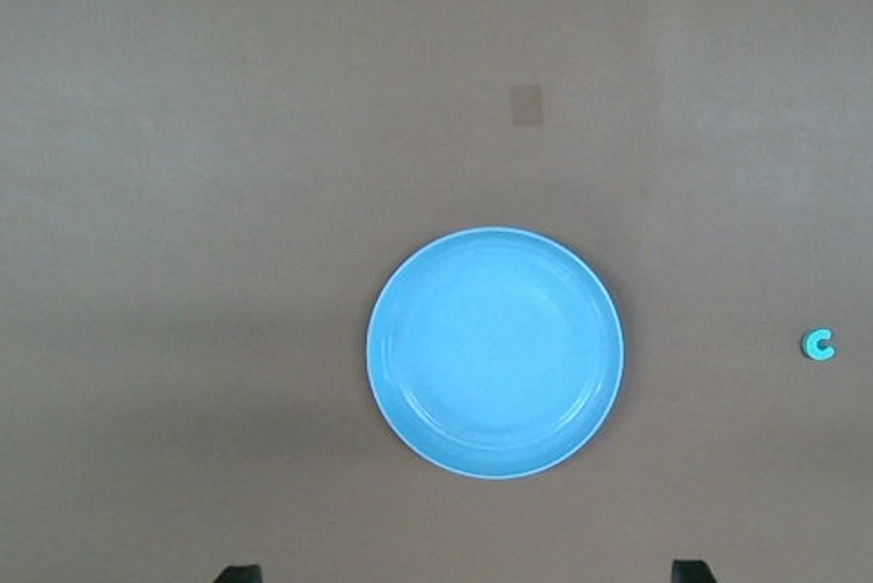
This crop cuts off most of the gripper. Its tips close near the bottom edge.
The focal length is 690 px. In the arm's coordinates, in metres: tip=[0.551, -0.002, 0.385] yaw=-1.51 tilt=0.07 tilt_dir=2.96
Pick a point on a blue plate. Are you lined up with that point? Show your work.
Blue plate: at (496, 344)
Going straight down, the gripper lands at: (511, 318)
Error right in the image ≈ -0.012 m
Error up in the image ≈ -0.021 m
Image right, in the arm's axes = (cos(yaw), sin(yaw)) = (cos(-1.51), sin(-1.51)) = (0.061, -0.998)
Image up, in the arm's axes = (-sin(yaw), cos(yaw)) = (0.998, 0.061)
Move = error right × image right + error up × image up = -0.012 × (0.061, -0.998) + (-0.021) × (0.998, 0.061) = (-0.022, 0.011) m
New position = tip + move = (0.551, -0.002) + (-0.022, 0.011) = (0.529, 0.009) m
Distance to move = √((-0.022)² + 0.011²) = 0.025 m
Lined up (within 0.02 m)? 0.025 ≥ 0.02, so no
